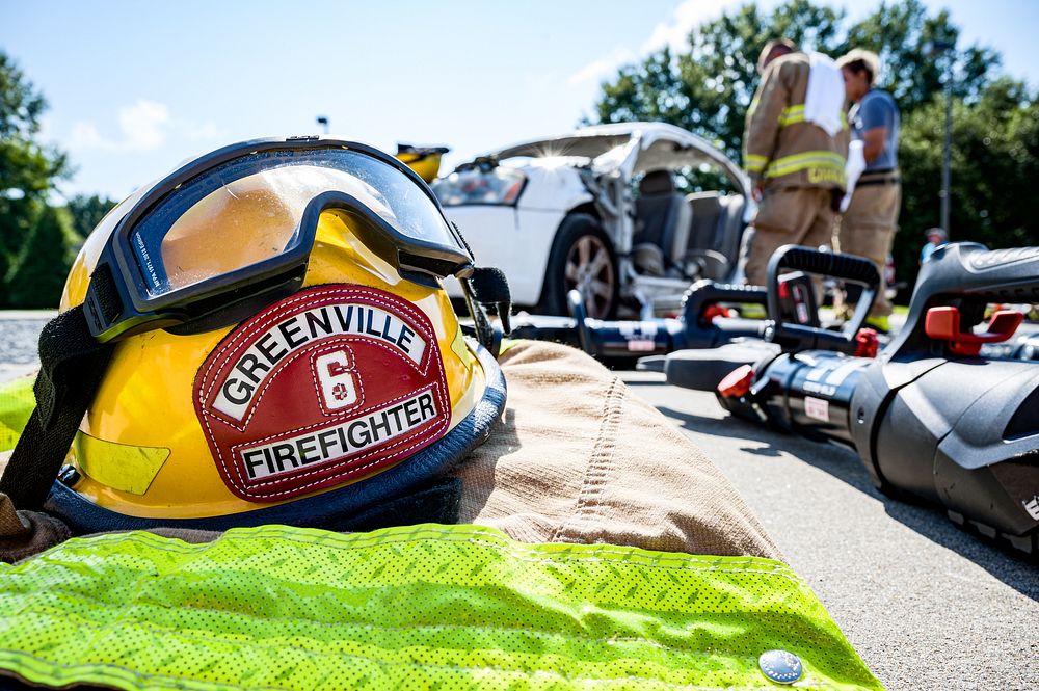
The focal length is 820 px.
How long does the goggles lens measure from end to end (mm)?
~156 millimeters

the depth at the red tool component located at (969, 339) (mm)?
~614 millimeters

